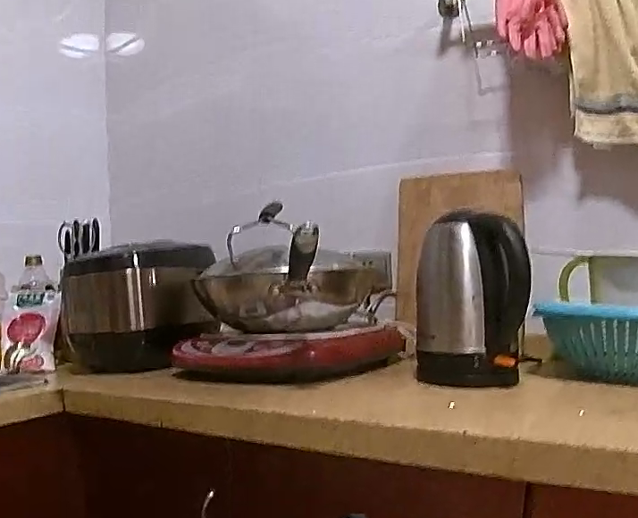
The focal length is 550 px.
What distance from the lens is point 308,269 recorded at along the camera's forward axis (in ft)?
2.349

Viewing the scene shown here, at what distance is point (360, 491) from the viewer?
1.760 ft

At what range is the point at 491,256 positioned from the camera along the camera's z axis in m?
0.687

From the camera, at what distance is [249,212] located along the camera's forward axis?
1342mm

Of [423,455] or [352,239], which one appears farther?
[352,239]

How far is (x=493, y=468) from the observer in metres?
0.454

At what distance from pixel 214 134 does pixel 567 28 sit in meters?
0.908

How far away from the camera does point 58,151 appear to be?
4.904ft

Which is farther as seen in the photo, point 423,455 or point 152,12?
point 152,12

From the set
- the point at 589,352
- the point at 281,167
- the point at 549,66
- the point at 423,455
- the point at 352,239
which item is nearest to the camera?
the point at 423,455

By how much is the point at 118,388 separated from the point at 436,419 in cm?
50.3

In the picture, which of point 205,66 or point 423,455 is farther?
point 205,66

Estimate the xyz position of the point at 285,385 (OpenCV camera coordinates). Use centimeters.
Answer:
(-4.6, 17.5, 74.8)

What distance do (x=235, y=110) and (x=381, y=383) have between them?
2.932ft

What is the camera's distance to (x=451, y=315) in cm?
71.3

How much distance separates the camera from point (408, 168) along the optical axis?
113.5 centimetres

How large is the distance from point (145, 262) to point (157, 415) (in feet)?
1.174

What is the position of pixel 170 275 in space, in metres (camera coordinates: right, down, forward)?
(-0.271, 0.027, 0.988)

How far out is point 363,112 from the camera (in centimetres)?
119.3

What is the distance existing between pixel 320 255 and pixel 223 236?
574 mm

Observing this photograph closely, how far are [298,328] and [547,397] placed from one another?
39.5 cm

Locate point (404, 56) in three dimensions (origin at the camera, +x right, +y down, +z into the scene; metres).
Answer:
(0.197, -0.449, 1.143)

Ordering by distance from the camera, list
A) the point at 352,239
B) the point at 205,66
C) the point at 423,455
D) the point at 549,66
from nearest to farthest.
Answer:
the point at 423,455 < the point at 549,66 < the point at 352,239 < the point at 205,66
